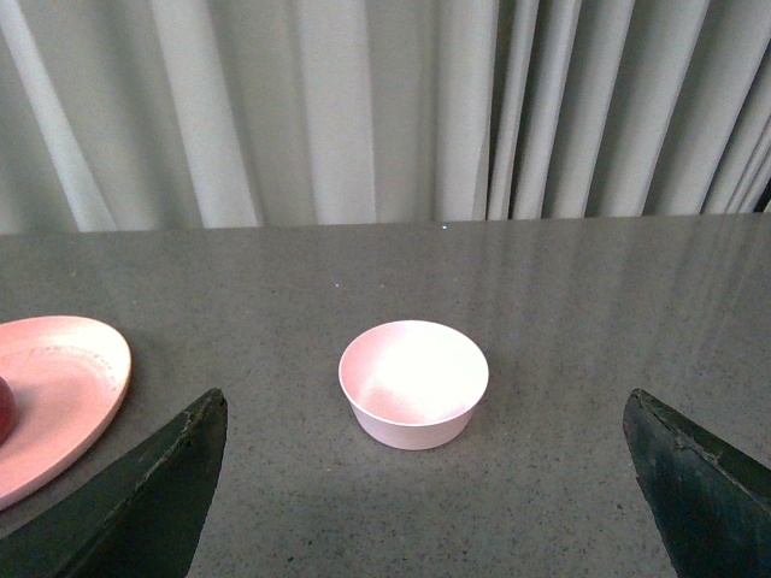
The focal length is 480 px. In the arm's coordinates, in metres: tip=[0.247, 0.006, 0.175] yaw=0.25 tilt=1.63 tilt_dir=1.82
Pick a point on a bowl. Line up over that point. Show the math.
Bowl: pixel (412, 383)
Spot straight below the gripper: below the picture
Error right in the picture: about 0.009 m
Error up in the picture: about 0.268 m
Picture right, in the arm's axes = (cos(yaw), sin(yaw)) = (cos(0.25), sin(0.25)) = (0.969, 0.247)
Picture up, in the arm's axes = (-sin(yaw), cos(yaw)) = (-0.247, 0.969)
Move = error right * picture right + error up * picture up = 0.009 * (0.969, 0.247) + 0.268 * (-0.247, 0.969) = (-0.057, 0.262) m
Goal = tip + move = (0.247, 0.006) + (-0.057, 0.262) = (0.190, 0.268) m
Distance to move = sqrt((-0.057)^2 + 0.262^2) = 0.268 m
Lined up to begin with (within 0.02 m)? 0.268 >= 0.02, so no
